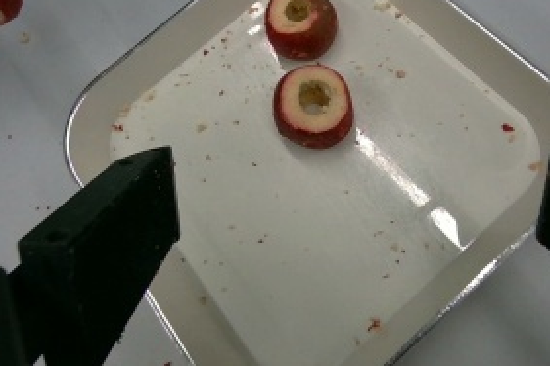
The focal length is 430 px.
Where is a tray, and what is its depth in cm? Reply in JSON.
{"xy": [343, 237], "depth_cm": 15.3}
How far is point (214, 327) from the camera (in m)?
0.150
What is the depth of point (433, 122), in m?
0.162
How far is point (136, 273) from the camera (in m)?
0.075
